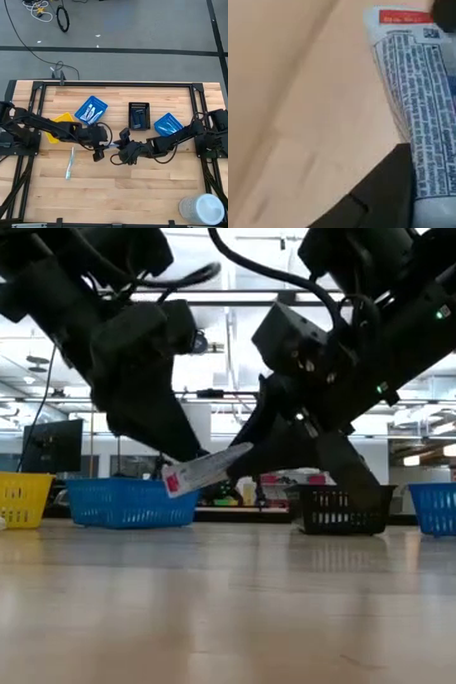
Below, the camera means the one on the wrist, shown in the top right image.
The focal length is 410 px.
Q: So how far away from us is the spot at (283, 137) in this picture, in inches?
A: 6.0 in.
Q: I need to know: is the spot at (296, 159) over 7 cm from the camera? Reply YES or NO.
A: YES
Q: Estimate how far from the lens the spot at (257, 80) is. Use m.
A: I'd estimate 0.148 m.
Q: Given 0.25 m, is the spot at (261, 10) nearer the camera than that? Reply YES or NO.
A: YES
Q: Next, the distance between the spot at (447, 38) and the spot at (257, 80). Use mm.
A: Close to 73 mm.
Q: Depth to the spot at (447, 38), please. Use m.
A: 0.102 m.
